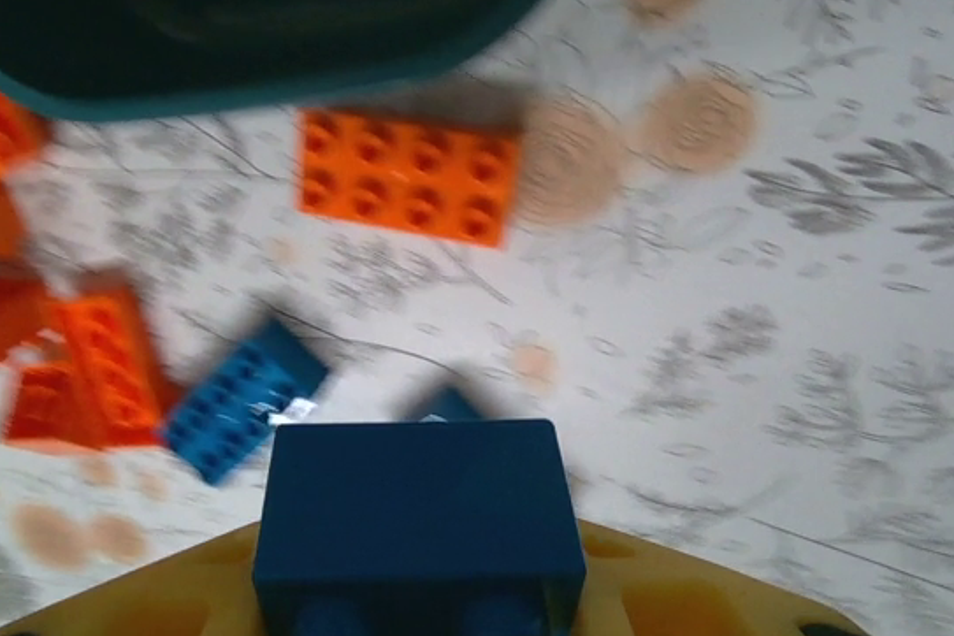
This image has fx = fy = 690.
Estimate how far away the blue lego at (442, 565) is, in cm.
6.9
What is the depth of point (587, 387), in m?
0.226
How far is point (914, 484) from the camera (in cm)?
21.0
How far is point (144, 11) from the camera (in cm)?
20.4
